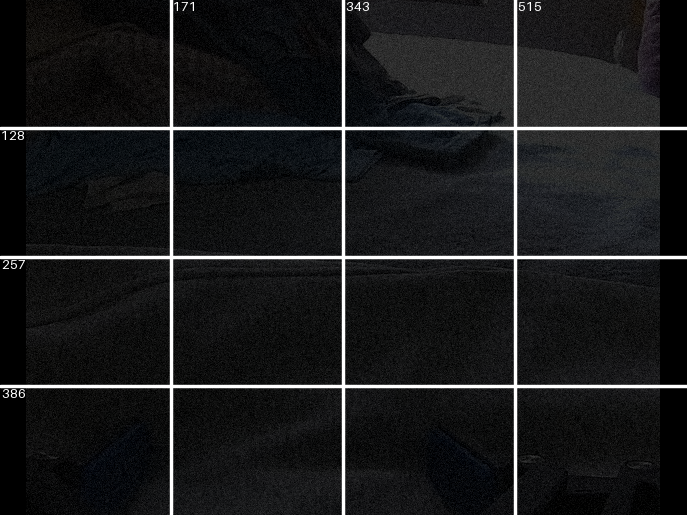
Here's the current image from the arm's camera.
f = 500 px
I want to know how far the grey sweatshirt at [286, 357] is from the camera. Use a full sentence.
The distance between the camera and the grey sweatshirt at [286, 357] comes out to 15.9 cm.
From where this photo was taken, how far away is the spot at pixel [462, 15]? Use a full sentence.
Looking through the camera, the spot at pixel [462, 15] is about 204.1 cm away.
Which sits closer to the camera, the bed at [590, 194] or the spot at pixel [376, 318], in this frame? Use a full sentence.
In the comparison between the bed at [590, 194] and the spot at pixel [376, 318], the closer to the camera is the spot at pixel [376, 318].
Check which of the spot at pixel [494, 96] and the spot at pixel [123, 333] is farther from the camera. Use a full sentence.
Comparing the spot at pixel [123, 333] and the spot at pixel [494, 96], the more distant object is the spot at pixel [494, 96].
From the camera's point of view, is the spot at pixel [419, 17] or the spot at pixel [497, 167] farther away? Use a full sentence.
Of the spot at pixel [497, 167] and the spot at pixel [419, 17], the camera is farther from the spot at pixel [419, 17].
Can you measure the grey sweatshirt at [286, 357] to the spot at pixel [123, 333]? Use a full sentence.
The grey sweatshirt at [286, 357] and the spot at pixel [123, 333] are 5.5 cm apart.
